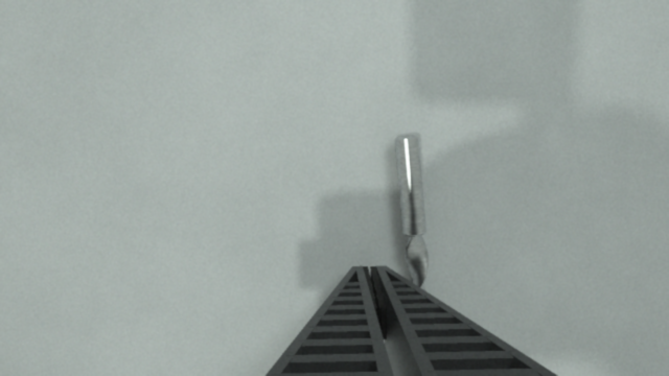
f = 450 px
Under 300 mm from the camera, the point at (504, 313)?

Yes

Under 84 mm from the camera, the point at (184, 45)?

No

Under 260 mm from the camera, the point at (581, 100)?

Yes

